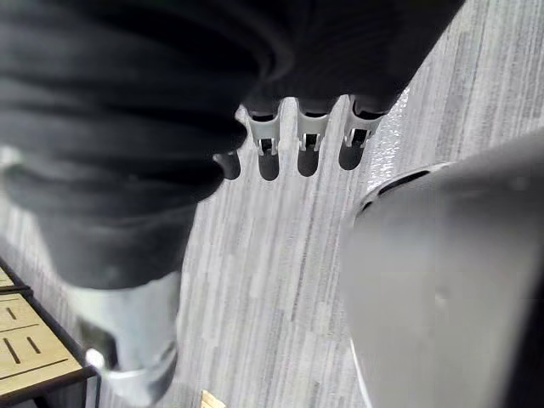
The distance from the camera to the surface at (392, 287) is 0.104 m.
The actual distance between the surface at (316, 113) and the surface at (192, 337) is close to 0.952 m.
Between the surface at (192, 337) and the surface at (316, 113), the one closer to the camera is the surface at (316, 113).
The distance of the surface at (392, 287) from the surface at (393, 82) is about 0.078 m.
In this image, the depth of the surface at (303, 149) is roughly 0.168 m.
